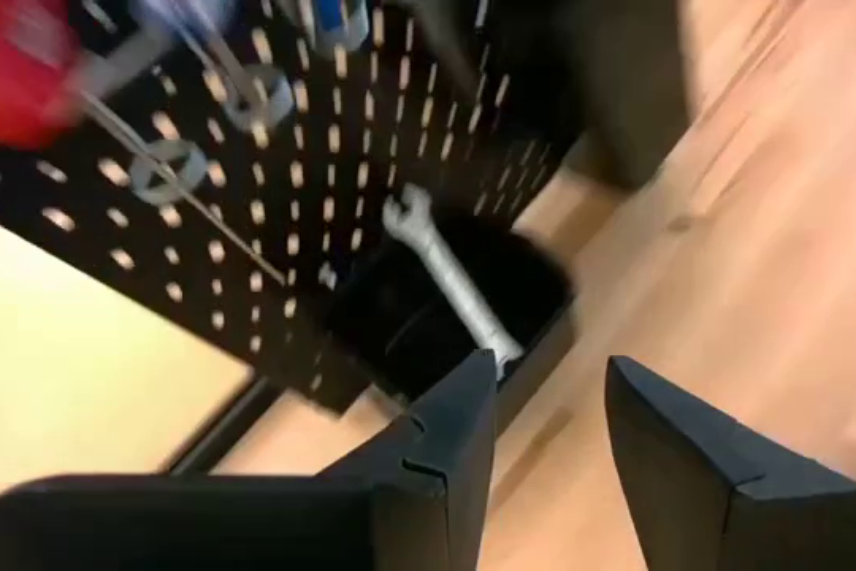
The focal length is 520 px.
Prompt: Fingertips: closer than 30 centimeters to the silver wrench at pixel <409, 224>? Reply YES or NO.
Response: YES

